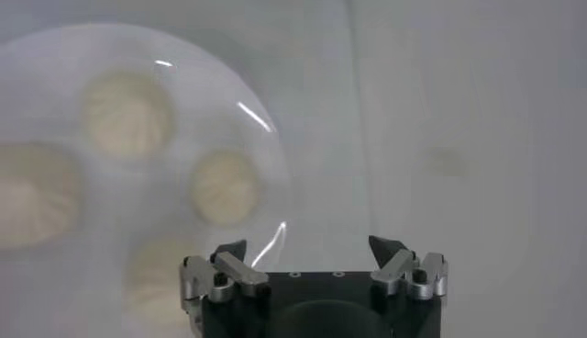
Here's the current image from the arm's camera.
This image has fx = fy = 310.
**Question:** How far into the scene is the point at [29, 205], counting from the camera? A rough figure will do.
**Answer:** 10 inches.

**Question:** Please tell me the depth of the point at [100, 44] as seen from the camera. A rough figure will do.
**Answer:** 11 inches.

**Question:** The point at [340, 263] closer than 10 inches to the lens?
**Answer:** No.

